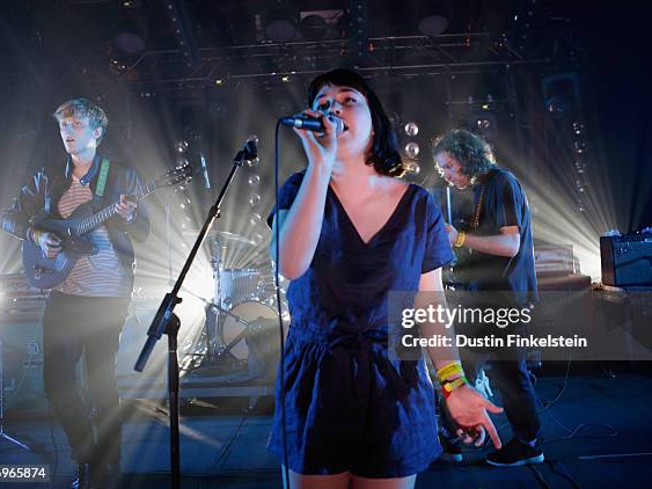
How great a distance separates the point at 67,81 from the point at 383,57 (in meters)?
4.99

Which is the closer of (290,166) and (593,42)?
(593,42)

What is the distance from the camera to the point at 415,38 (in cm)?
728

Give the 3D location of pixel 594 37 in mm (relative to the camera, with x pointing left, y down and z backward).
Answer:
(-4049, -3114, -6879)

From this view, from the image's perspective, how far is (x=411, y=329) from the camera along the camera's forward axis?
4.40 feet

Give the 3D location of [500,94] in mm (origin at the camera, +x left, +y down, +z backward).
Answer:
(-3027, -2595, -7894)

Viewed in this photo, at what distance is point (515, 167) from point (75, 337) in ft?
23.7

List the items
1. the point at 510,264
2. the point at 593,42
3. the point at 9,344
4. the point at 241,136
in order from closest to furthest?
the point at 510,264, the point at 9,344, the point at 593,42, the point at 241,136

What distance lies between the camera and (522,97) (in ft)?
25.0

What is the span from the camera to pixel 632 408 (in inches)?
170

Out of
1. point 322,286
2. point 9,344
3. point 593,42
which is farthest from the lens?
point 593,42

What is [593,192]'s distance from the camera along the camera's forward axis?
7192 millimetres

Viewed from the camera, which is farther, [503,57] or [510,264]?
[503,57]

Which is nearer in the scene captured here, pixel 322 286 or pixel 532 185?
pixel 322 286

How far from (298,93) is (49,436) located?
20.6 feet

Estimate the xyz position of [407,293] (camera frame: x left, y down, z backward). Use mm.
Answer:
(-234, 142, -1316)

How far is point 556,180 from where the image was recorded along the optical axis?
7.46 meters

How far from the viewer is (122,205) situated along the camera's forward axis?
2804mm

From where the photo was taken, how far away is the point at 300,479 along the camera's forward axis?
46.9 inches

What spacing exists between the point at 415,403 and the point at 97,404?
2.32 metres

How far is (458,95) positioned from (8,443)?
7.81 metres

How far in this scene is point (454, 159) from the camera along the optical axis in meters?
3.19

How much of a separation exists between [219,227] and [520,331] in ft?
23.8
